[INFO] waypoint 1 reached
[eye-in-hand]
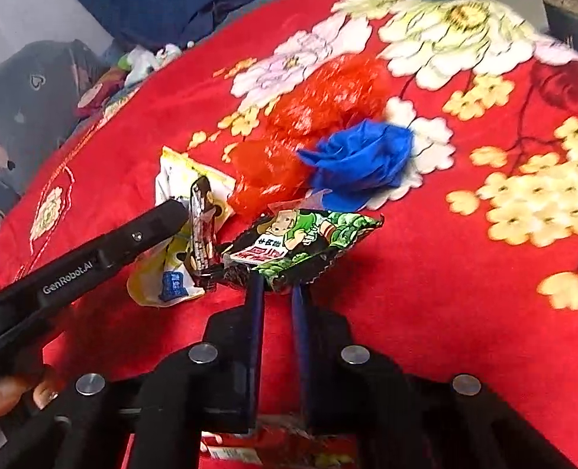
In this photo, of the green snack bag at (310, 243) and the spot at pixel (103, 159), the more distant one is the spot at pixel (103, 159).
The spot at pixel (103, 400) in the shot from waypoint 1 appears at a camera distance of 6.6 centimetres.
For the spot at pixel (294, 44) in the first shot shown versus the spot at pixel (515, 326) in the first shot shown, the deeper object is the spot at pixel (294, 44) in the first shot shown.
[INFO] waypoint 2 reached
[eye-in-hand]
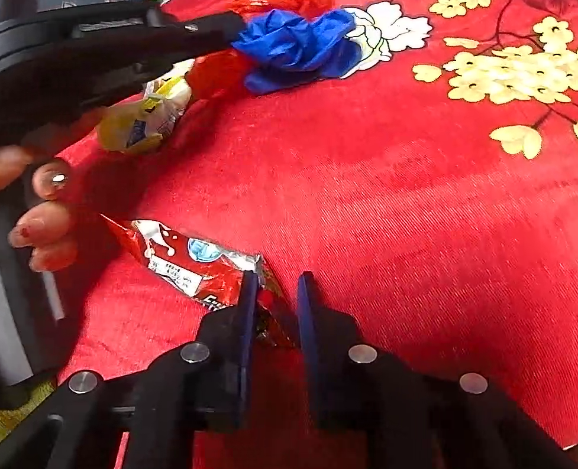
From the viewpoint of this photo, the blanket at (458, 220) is 11.0 centimetres away.
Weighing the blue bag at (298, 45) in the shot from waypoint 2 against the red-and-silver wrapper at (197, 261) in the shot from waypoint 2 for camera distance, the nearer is the red-and-silver wrapper.
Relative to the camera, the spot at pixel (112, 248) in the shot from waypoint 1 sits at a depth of 14.8 centimetres.
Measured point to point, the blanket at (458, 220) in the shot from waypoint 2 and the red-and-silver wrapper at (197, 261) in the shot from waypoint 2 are 9.6 centimetres apart.
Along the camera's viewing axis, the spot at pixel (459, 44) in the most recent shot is 16.8 centimetres out.
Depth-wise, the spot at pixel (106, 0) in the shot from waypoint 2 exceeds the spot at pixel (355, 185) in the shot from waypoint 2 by 119.5 centimetres.
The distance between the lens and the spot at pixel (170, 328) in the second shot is 13.7 centimetres.
